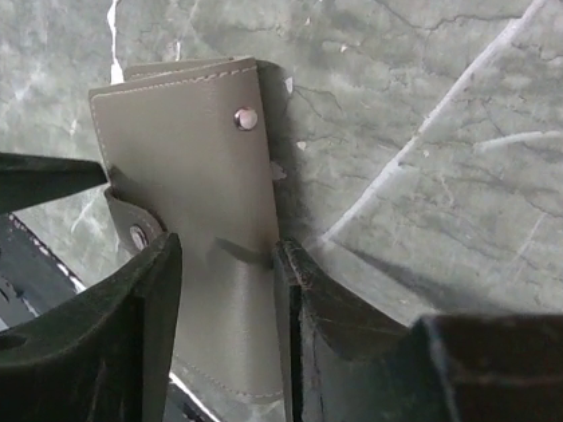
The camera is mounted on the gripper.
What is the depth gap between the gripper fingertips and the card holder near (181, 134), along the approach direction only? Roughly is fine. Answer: 3 cm
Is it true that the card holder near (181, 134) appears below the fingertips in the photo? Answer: no
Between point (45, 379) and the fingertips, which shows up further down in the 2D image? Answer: point (45, 379)
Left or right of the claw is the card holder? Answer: left
